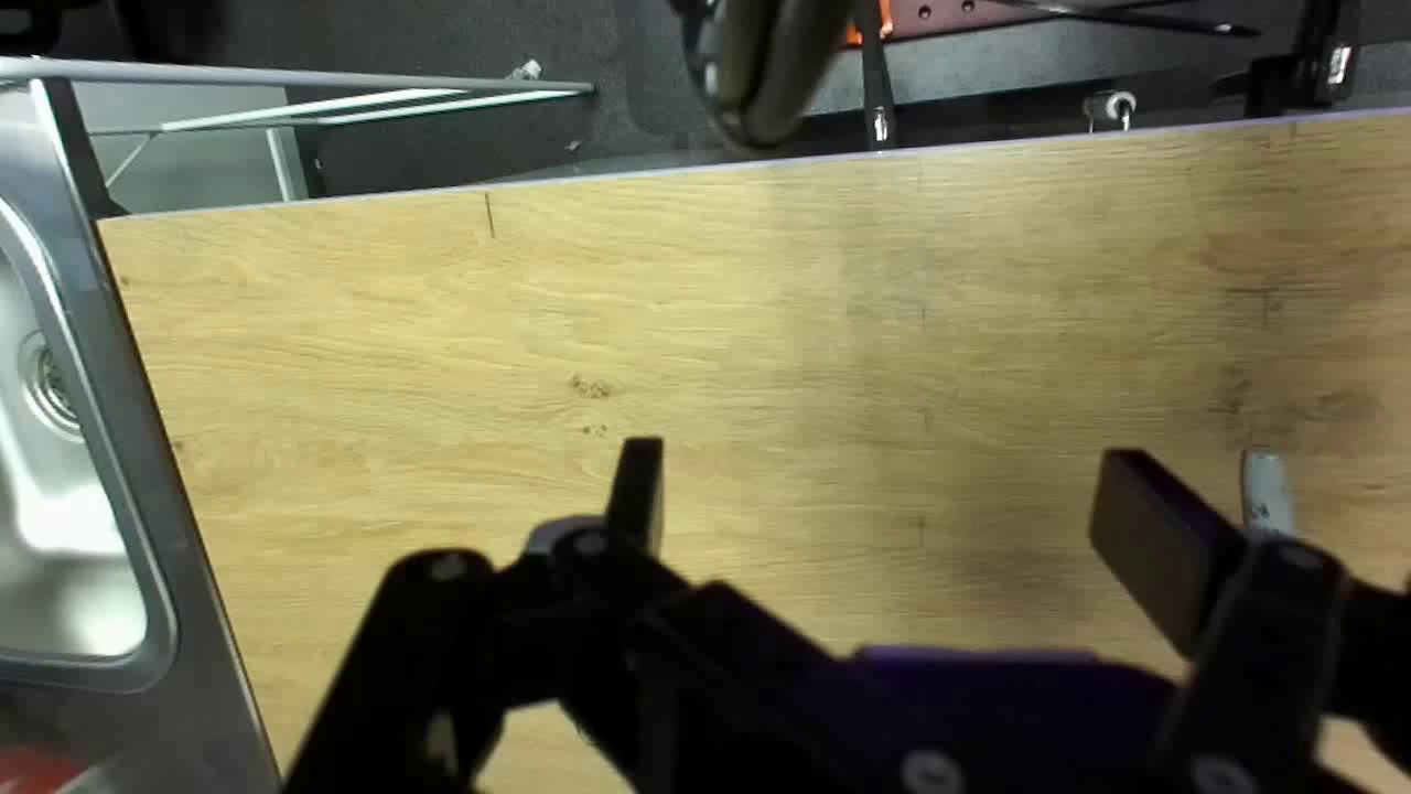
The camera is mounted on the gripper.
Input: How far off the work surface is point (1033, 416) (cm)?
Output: 0.0 centimeters
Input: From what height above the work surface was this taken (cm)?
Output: 41.2 centimeters
